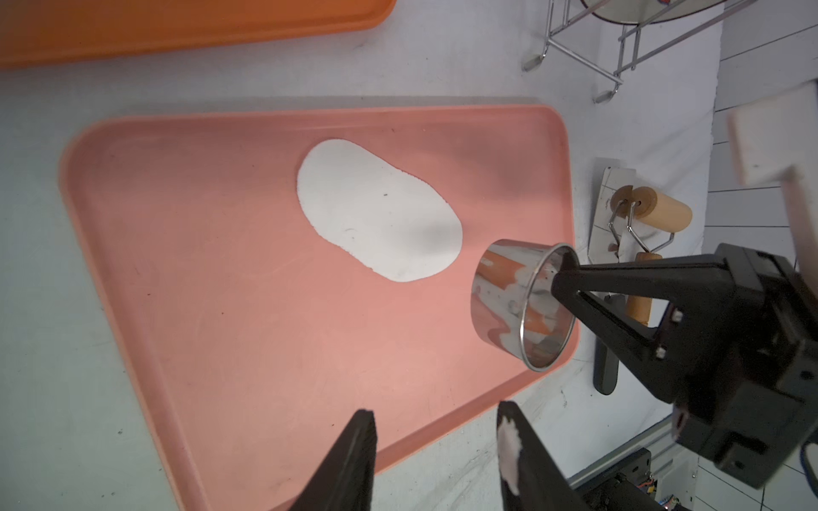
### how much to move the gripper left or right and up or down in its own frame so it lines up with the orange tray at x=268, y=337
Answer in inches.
4.2 inches left and 2.2 inches down

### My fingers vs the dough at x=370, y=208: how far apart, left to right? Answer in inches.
1.5 inches left

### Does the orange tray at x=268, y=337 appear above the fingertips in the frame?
yes

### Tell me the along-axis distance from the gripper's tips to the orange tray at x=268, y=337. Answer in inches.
3.8 inches

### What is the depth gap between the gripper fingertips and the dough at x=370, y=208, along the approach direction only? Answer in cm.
15.8 centimeters

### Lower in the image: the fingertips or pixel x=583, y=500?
pixel x=583, y=500

